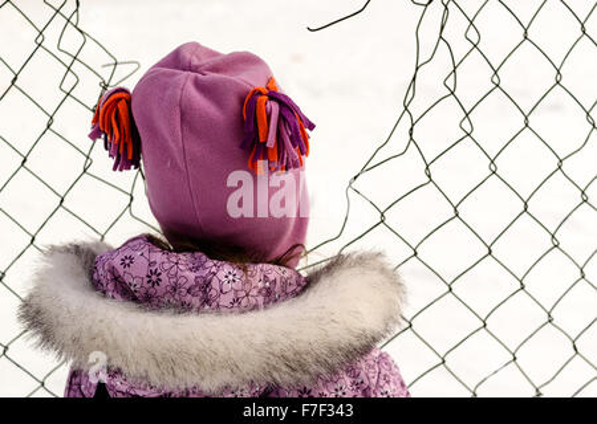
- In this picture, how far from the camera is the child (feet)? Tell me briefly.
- Depth: 4.2 ft.
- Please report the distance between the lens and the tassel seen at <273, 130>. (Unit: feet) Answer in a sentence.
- I'd estimate 4.0 ft.
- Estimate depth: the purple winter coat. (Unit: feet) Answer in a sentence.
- The camera is 3.9 ft from the purple winter coat.
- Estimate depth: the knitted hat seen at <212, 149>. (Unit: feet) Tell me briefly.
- 4.0 ft or so.
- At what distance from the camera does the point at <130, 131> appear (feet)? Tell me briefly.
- Approximately 4.2 ft.
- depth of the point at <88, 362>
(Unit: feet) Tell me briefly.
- Around 4.0 ft.
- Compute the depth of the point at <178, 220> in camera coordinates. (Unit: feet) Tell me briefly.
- 4.2 ft.
